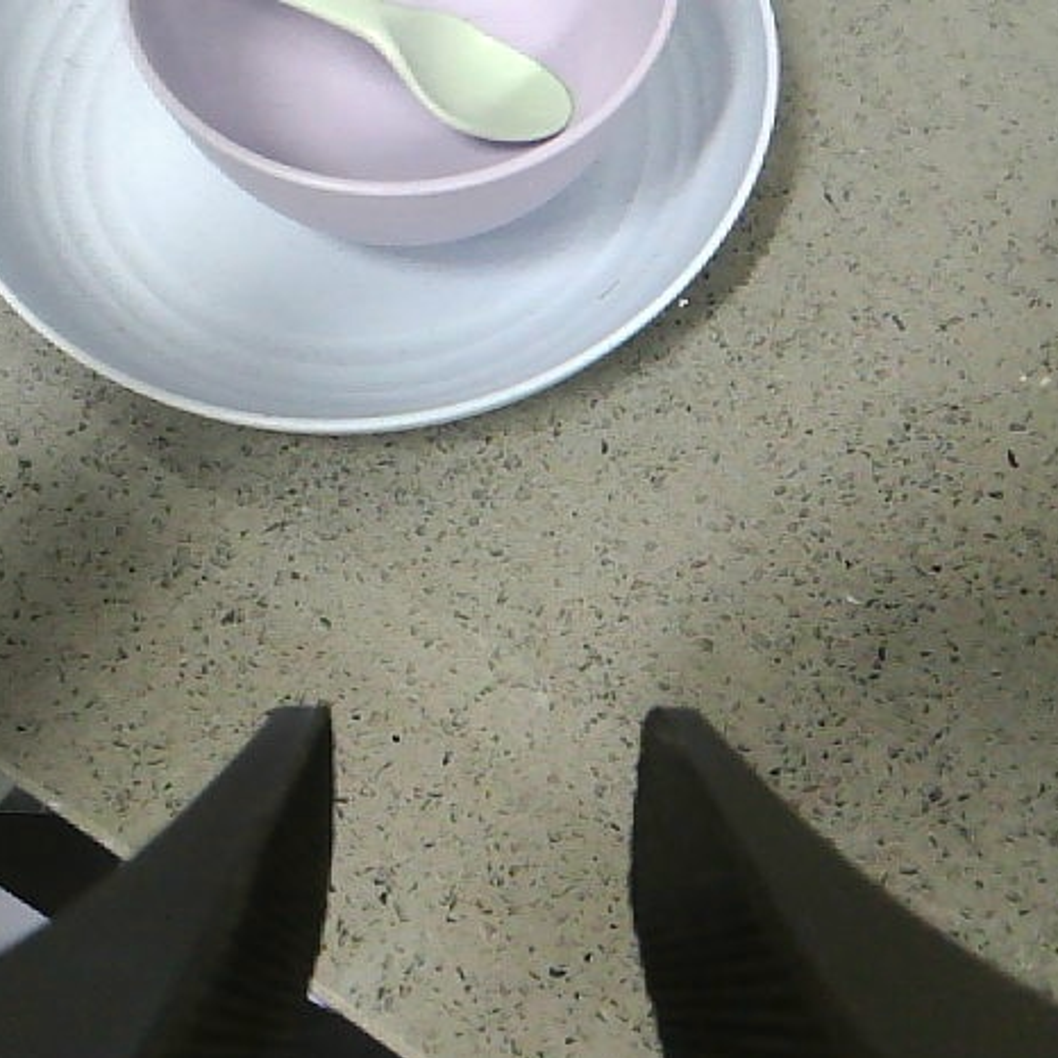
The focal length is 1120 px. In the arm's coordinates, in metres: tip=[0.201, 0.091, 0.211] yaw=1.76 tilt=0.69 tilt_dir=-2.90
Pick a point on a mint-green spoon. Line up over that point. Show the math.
Mint-green spoon: pixel (471, 78)
Spot straight below the gripper: (509, 842)
Gap right in the image ≈ -0.012 m
Gap up in the image ≈ 0.208 m
Image right, in the arm's axes = (cos(yaw), sin(yaw)) = (cos(1.76), sin(1.76)) = (-0.188, 0.982)
Image up, in the arm's axes = (-sin(yaw), cos(yaw)) = (-0.982, -0.188)
Move = gap right * image right + gap up * image up = -0.012 * (-0.188, 0.982) + 0.208 * (-0.982, -0.188) = (-0.202, -0.051) m
Target = tip + move = (0.201, 0.091) + (-0.202, -0.051) = (-0.001, 0.040) m
Distance to move = sqrt((-0.202)^2 + (-0.051)^2) = 0.208 m
Lined up to begin with (within 0.02 m)? 0.208 >= 0.02, so no
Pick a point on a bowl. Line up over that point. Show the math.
Bowl: pixel (289, 101)
Spot straight below the gripper: (509, 842)
Gap right in the image ≈ -0.062 m
Gap up in the image ≈ 0.200 m
Image right, in the arm's axes = (cos(yaw), sin(yaw)) = (cos(1.76), sin(1.76)) = (-0.188, 0.982)
Image up, in the arm's axes = (-sin(yaw), cos(yaw)) = (-0.982, -0.188)
Move = gap right * image right + gap up * image up = -0.062 * (-0.188, 0.982) + 0.200 * (-0.982, -0.188) = (-0.185, -0.098) m
Target = tip + move = (0.201, 0.091) + (-0.185, -0.098) = (0.016, -0.007) m
Distance to move = sqrt((-0.185)^2 + (-0.098)^2) = 0.209 m
Lined up to begin with (within 0.02 m)? 0.209 >= 0.02, so no
